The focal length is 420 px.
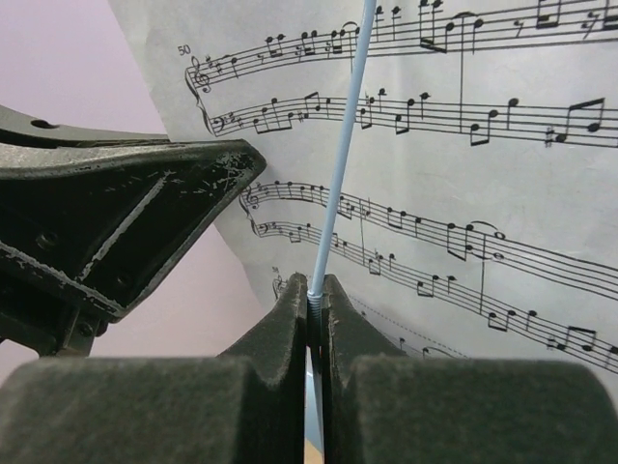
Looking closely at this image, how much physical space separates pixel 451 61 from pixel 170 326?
61.5 cm

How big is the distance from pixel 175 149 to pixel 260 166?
0.099 feet

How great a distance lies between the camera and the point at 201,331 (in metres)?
0.664

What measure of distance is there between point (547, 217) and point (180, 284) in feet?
1.954

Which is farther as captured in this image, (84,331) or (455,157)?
(84,331)

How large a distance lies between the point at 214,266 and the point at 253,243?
49.5 centimetres

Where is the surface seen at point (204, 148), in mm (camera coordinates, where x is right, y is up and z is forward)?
(-37, 29, 149)

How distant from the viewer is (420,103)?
0.340ft

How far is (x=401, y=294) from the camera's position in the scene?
0.447 ft

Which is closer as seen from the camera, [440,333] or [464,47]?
[464,47]

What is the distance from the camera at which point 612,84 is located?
0.242ft

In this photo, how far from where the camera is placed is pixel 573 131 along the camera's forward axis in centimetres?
8.0

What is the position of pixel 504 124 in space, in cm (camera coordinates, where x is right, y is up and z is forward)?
(4.3, 2.4, 9.1)

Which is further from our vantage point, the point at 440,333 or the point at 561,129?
the point at 440,333

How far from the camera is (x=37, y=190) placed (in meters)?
0.138

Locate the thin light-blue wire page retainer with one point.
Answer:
(340,145)

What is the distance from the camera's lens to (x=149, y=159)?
14.5 cm

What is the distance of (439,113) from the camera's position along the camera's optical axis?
0.331 feet
